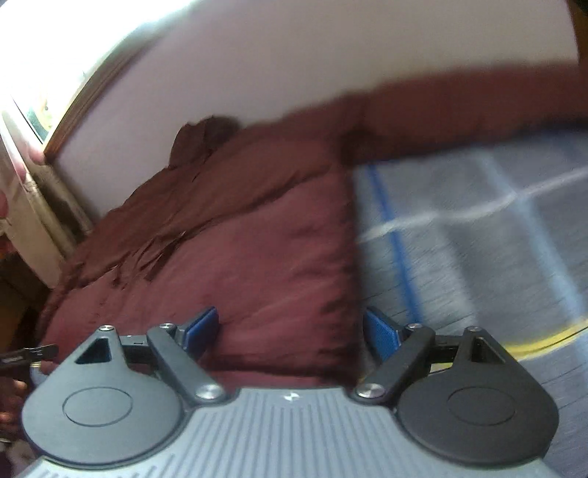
> Which one is more distant from the lens: point column 429, row 60 or point column 137, row 114?
point column 137, row 114
> Which one is more distant from the lens: point column 308, row 30 or point column 480, row 335?
point column 308, row 30
> So how far away from us is point column 291, row 30 in this picture (centimeters)?
42
> Measure how far point column 137, row 114 and point column 429, row 60 are from each other. (Unit: centimeters)
74
